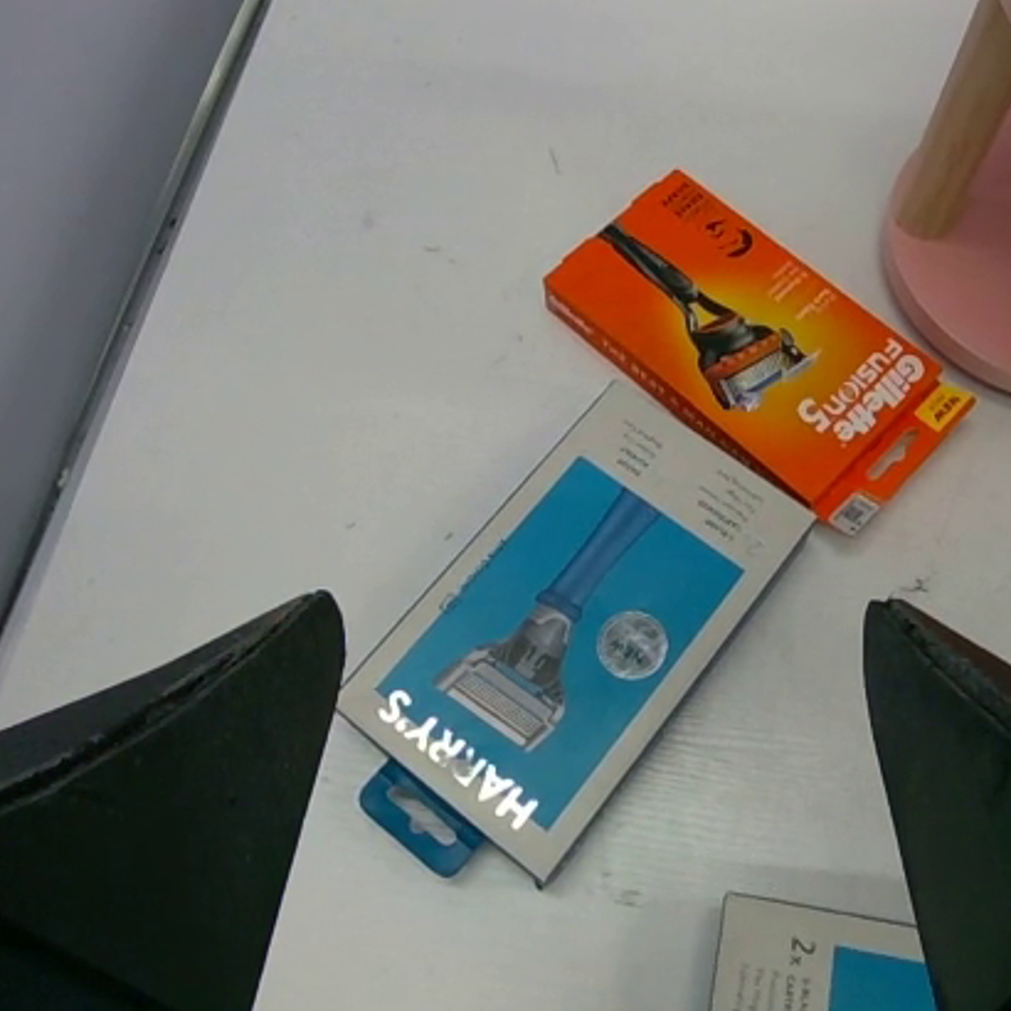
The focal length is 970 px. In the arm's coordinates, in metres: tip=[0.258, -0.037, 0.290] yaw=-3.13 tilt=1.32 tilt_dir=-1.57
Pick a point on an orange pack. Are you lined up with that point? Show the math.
Orange pack: pixel (701, 306)
Going straight down, the gripper lands at: (615, 822)
Gap right in the image ≈ 0.038 m
Gap up in the image ≈ 0.237 m
Image right, in the arm's axes = (cos(yaw), sin(yaw)) = (cos(-3.13), sin(-3.13)) = (-1.000, -0.012)
Image up, in the arm's axes = (-sin(yaw), cos(yaw)) = (0.012, -1.000)
Move = gap right · image right + gap up · image up = 0.038 · (-1.000, -0.012) + 0.237 · (0.012, -1.000) = (-0.035, -0.237) m
Goal = tip + move = (0.258, -0.037) + (-0.035, -0.237) = (0.223, -0.274) m
Distance to move = √((-0.035)² + (-0.237)²) = 0.240 m
Lined up (within 0.02 m)? 0.240 ≥ 0.02, so no
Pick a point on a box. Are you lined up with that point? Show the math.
Box: pixel (526, 681)
Going straight down, the gripper lands at: (615, 822)
Gap right in the image ≈ -0.036 m
Gap up in the image ≈ 0.049 m
Image right, in the arm's axes = (cos(yaw), sin(yaw)) = (cos(-3.13), sin(-3.13)) = (-1.000, -0.012)
Image up, in the arm's axes = (-sin(yaw), cos(yaw)) = (0.012, -1.000)
Move = gap right · image right + gap up · image up = -0.036 · (-1.000, -0.012) + 0.049 · (0.012, -1.000) = (0.037, -0.049) m
Goal = tip + move = (0.258, -0.037) + (0.037, -0.049) = (0.295, -0.086) m
Distance to move = √(0.037² + (-0.049)²) = 0.061 m
Lined up (within 0.02 m)? 0.061 ≥ 0.02, so no
